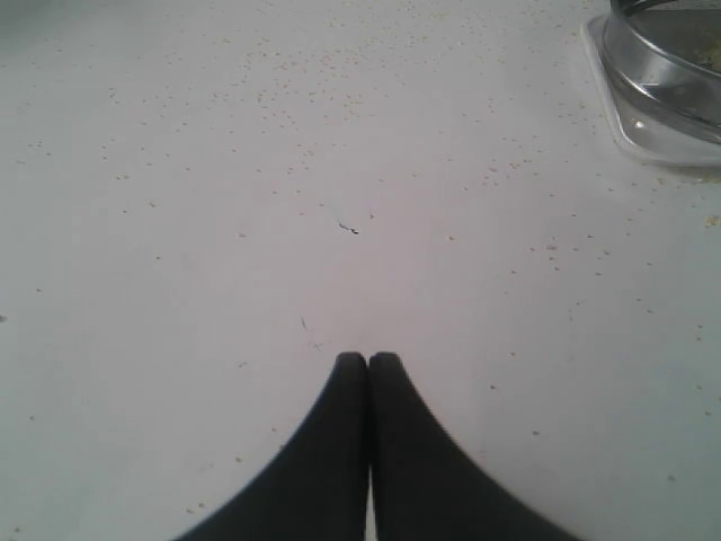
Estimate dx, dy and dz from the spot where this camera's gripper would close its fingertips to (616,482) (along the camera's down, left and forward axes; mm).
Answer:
(60, -98, 97)

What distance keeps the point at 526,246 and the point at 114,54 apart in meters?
0.398

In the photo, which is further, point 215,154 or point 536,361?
point 215,154

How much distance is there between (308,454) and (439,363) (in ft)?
0.611

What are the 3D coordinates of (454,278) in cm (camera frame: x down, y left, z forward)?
(1.8, -5.1, 29.1)

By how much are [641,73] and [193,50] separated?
357 mm

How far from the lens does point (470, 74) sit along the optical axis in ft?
1.408

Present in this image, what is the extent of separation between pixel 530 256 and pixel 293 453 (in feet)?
0.799

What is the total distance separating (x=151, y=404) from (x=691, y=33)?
0.457 metres

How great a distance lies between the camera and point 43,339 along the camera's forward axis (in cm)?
28.2

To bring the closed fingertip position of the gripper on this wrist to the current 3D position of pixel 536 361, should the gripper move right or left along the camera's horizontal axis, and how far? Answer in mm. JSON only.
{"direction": "right", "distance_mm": 80}

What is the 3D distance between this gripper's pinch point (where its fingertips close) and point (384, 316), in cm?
15.8

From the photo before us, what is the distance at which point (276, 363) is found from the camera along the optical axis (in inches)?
10.33

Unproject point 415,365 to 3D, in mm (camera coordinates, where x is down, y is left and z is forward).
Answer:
(56, -26, 257)

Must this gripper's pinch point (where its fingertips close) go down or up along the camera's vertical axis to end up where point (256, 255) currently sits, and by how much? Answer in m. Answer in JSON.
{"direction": "up", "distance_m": 0.026}

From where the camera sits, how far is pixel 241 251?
315 mm

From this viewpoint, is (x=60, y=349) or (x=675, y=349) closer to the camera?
(x=675, y=349)

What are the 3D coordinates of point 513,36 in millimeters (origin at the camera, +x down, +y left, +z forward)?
(-174, -129, 465)

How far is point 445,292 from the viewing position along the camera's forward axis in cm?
28.6

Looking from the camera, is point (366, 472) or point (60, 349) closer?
point (366, 472)

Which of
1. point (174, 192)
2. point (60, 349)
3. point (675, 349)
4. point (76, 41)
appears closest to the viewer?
point (675, 349)

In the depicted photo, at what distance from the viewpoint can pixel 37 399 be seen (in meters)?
0.258

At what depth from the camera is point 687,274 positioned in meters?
0.283

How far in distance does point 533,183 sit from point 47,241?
0.959 feet

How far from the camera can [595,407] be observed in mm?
238

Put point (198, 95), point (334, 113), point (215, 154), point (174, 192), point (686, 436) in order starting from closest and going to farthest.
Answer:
point (686, 436), point (174, 192), point (215, 154), point (334, 113), point (198, 95)

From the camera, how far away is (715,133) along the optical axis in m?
0.346
